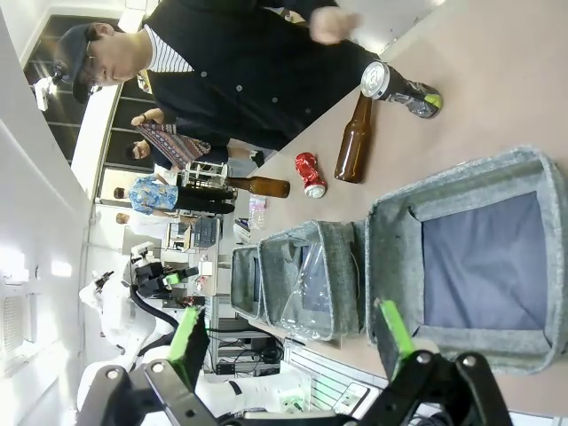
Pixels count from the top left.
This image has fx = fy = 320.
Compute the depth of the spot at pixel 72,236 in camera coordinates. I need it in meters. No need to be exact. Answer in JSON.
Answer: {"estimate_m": 3.96}
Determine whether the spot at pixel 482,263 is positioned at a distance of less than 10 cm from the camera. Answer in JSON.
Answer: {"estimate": false}
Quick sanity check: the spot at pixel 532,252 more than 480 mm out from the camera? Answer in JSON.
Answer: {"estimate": false}
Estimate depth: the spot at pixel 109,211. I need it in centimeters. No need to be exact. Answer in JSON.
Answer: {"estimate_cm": 498}
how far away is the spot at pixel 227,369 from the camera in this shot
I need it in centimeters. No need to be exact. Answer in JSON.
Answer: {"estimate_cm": 225}
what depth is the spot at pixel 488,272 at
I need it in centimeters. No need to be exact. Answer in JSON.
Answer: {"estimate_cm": 35}
